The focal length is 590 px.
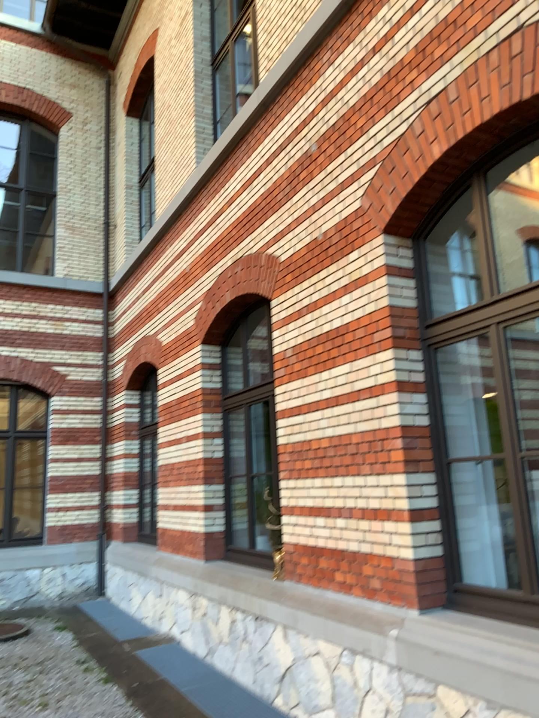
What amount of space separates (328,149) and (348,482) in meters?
2.52

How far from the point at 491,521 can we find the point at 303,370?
1.71m

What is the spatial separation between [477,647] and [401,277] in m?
2.17

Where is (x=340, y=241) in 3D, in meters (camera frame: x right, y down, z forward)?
(0.53, -0.82, 4.41)

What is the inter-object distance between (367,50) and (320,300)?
179cm

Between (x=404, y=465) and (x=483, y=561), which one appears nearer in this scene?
(x=404, y=465)

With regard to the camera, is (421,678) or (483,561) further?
(483,561)

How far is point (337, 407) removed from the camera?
4.20m

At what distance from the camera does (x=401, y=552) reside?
11.7 ft

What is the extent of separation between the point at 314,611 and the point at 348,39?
13.7 feet

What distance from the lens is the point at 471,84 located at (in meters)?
3.30

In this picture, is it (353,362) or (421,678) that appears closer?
(421,678)

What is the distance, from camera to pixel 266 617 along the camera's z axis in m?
4.54

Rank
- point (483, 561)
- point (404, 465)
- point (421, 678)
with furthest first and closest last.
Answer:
point (483, 561), point (404, 465), point (421, 678)

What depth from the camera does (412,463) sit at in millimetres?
3635

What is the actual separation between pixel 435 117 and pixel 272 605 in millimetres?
3580

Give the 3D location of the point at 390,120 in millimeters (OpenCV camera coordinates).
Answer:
(806, -1527, 3926)

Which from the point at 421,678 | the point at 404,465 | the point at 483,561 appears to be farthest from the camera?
the point at 483,561

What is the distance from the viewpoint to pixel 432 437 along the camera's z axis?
3.83 m

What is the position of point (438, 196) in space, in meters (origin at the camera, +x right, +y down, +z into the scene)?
(1.09, -1.00, 3.81)

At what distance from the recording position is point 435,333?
3834 mm

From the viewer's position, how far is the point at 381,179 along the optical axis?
13.1 feet

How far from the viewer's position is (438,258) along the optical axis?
13.7 feet
